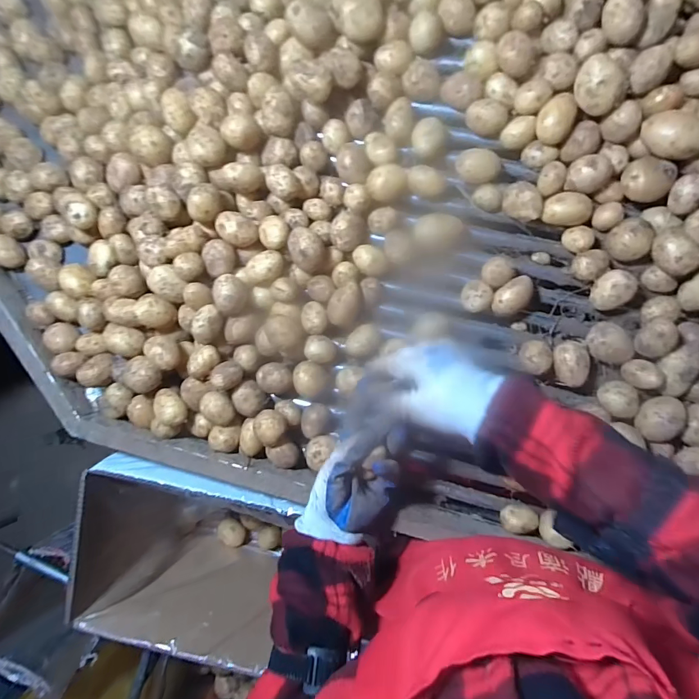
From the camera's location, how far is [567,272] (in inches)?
20.12

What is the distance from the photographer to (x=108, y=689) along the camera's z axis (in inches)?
34.06

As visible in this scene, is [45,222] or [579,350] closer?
[579,350]

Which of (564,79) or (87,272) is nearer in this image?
(564,79)

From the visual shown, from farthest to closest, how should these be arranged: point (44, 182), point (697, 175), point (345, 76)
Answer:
1. point (44, 182)
2. point (345, 76)
3. point (697, 175)

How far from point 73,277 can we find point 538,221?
0.620 m

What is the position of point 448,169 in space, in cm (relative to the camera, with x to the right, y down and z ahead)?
(13.1, -23.8, 53.3)

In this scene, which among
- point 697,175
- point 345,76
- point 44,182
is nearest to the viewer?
point 697,175

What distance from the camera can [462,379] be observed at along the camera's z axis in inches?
14.72

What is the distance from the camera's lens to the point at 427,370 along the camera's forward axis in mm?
380

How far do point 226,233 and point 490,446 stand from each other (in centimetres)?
38.6

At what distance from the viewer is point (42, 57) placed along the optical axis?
58.2 centimetres

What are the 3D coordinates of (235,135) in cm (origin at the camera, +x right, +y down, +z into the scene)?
(-14.1, -26.5, 49.8)

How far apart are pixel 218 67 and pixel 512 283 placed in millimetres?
454

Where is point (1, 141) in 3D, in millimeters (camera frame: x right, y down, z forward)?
(-497, -298, 576)

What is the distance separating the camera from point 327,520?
1.410 feet

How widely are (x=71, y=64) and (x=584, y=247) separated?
0.787 m

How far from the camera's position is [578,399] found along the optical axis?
0.500 m

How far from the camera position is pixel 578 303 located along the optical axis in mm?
507

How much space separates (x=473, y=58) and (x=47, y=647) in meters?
1.266

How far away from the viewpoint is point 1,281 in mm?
577

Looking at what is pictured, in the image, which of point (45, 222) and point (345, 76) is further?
point (45, 222)

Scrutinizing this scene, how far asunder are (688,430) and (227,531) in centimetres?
76.9
